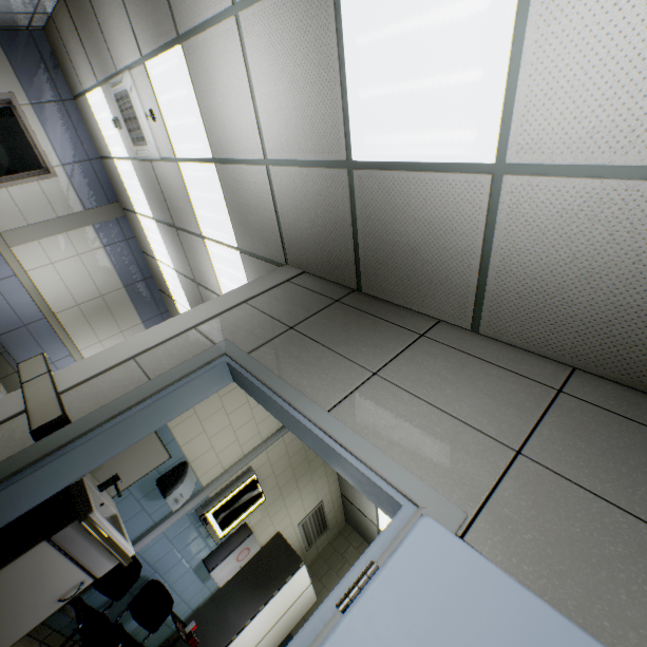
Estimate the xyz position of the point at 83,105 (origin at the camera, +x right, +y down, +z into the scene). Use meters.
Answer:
(-4.28, -3.90, 6.09)

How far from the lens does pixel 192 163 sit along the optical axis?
403cm

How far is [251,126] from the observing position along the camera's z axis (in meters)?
2.90

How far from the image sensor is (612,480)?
133 cm

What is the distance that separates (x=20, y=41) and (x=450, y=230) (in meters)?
8.09

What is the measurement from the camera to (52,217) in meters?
6.73

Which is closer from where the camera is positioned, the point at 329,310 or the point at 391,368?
the point at 391,368

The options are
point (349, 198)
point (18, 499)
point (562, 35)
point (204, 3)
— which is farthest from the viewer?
point (204, 3)

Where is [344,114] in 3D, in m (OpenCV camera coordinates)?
(0.14, -1.34, 2.19)

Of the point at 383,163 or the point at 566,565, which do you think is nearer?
the point at 566,565

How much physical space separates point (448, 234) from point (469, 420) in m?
1.07

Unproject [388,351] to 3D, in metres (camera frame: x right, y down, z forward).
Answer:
(0.42, 0.18, 2.17)

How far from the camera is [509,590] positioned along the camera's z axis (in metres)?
0.98

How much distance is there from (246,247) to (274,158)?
4.36 feet

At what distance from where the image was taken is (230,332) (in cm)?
260

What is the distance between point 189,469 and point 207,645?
7.47 feet

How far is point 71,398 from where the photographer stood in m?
2.19

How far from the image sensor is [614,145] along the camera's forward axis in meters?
1.33

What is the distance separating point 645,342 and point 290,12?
8.80 ft

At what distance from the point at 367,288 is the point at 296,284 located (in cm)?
74

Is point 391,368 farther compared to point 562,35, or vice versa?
point 391,368

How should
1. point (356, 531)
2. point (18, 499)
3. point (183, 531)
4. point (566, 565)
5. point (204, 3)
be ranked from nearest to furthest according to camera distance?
point (566, 565) → point (18, 499) → point (204, 3) → point (183, 531) → point (356, 531)

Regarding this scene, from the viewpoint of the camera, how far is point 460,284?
6.93 feet
